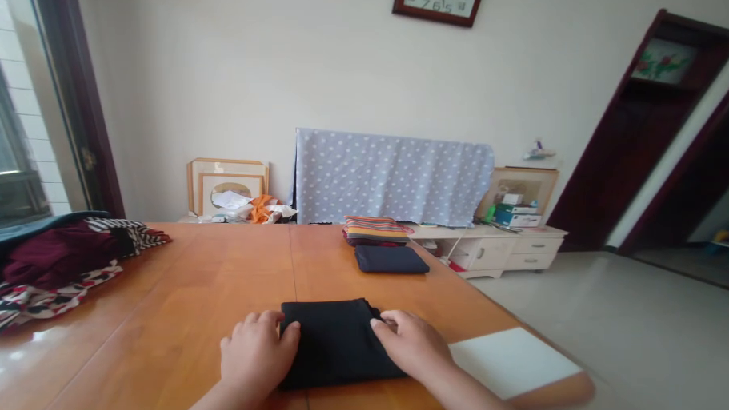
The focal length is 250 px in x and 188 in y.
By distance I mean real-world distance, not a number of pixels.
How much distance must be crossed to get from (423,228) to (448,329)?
4.493 feet

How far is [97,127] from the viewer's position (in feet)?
3.491

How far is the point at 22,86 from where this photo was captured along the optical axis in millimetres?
891

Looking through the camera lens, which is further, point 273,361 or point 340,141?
point 340,141

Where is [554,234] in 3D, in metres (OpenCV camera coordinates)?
(1.479, 0.316, 2.297)

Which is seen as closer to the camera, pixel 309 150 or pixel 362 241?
pixel 362 241

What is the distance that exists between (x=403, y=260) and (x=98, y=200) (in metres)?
1.617

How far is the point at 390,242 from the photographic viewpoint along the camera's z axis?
842 mm

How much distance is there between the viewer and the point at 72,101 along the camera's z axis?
3.105ft

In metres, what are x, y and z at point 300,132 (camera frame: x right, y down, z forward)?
(-0.347, -0.511, 1.317)

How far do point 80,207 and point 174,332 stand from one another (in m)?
1.454

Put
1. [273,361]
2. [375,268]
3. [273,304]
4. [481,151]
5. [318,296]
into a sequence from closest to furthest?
[273,361]
[273,304]
[318,296]
[375,268]
[481,151]

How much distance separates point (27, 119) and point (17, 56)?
32.9 cm

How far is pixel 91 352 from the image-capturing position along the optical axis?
12.58 inches

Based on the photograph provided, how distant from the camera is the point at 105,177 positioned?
1166 millimetres

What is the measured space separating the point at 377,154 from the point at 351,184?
282mm

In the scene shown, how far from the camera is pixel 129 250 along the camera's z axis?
591 mm

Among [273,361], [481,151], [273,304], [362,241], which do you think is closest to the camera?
[273,361]

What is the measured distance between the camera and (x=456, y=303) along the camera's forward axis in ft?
1.927

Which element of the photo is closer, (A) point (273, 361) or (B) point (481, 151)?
(A) point (273, 361)

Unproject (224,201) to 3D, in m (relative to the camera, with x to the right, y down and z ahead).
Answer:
(-0.905, -0.033, 1.515)

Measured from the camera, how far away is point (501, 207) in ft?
7.690

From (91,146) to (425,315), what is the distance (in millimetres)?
1680
